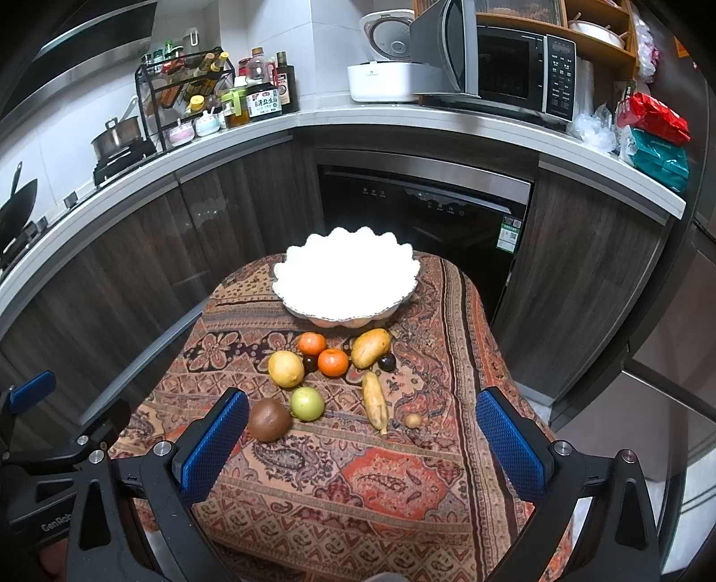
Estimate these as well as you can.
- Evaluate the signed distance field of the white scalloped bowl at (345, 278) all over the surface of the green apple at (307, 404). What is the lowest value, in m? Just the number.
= 0.107
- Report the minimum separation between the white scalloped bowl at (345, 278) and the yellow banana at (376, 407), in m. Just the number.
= 0.073
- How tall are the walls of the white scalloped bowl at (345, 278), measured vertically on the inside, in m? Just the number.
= 0.059
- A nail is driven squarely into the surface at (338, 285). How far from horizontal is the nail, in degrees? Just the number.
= 87
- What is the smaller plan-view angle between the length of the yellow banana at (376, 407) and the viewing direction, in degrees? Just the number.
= 7
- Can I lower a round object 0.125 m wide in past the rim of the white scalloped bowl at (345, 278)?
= yes
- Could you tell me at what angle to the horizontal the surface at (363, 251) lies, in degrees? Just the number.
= 41
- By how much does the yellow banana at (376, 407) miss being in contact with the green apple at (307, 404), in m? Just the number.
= 0.057
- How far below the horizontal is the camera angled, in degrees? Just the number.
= 40
